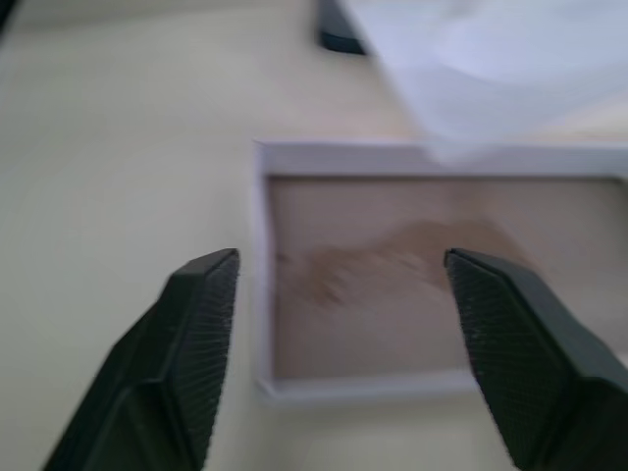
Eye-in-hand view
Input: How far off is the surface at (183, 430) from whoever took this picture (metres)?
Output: 0.062 m
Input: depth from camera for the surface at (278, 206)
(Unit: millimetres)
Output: 154 mm
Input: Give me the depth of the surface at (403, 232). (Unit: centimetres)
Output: 15.5 cm
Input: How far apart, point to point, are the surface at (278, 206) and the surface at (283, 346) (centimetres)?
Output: 5.7 cm
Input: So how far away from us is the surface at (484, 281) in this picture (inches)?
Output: 3.1 in
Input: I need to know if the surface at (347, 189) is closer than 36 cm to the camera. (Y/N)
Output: Y
